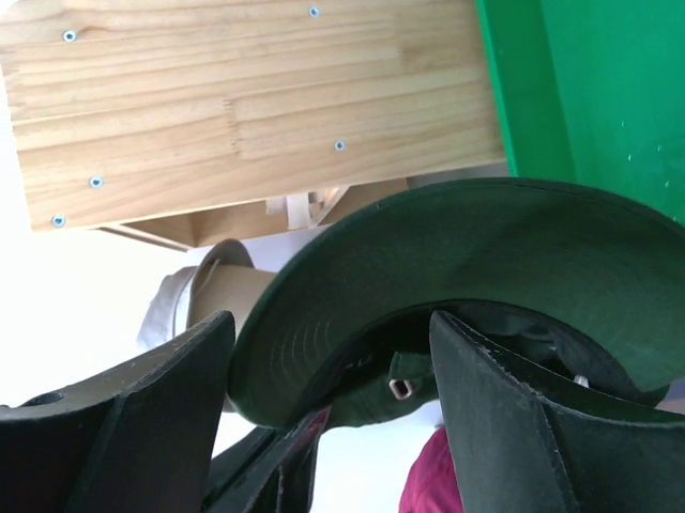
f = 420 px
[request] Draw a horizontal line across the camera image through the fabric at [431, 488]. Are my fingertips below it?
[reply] no
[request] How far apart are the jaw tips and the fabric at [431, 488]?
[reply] 18.3 centimeters
